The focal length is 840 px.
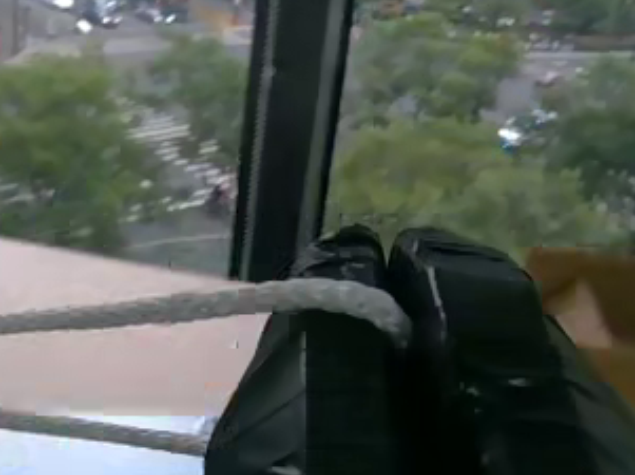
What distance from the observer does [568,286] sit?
0.413 metres

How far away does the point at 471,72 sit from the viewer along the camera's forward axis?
2.903 feet

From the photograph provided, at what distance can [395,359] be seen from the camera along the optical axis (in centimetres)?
7.1

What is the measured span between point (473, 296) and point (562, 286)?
35.7cm

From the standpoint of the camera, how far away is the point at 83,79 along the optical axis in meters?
0.950

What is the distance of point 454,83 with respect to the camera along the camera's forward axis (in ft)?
2.914

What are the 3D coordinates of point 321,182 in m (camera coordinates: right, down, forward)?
(0.004, -0.058, 0.858)

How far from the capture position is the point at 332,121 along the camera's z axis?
2.858ft

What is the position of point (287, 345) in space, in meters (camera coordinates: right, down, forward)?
(-0.002, 0.009, 0.069)

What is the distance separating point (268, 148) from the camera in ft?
2.515

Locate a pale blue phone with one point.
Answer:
(87, 469)

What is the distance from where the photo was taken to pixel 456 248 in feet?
0.265
